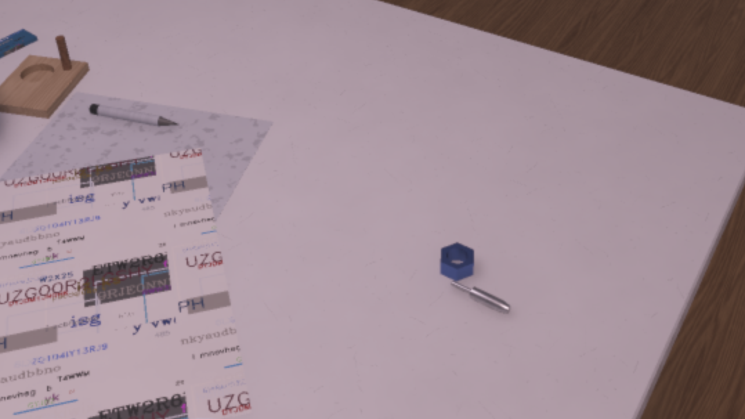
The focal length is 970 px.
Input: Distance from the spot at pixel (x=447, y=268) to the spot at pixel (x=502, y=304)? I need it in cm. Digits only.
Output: 5.4
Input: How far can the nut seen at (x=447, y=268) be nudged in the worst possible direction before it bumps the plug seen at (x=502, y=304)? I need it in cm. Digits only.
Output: 0.5
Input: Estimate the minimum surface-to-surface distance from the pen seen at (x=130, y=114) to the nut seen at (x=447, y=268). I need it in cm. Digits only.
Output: 29.2
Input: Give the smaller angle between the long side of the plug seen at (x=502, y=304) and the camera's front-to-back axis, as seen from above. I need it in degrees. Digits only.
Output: 54
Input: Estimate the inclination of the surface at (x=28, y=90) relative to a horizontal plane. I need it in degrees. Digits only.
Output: 0
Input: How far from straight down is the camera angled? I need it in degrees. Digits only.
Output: 48
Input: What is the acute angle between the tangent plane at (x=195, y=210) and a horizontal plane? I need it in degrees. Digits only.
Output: 0
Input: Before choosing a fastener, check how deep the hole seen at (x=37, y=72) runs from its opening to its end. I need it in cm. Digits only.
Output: 0.8
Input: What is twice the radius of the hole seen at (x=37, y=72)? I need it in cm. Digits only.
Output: 3.2
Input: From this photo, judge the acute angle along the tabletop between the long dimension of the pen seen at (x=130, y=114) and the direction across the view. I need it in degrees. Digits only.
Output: 17
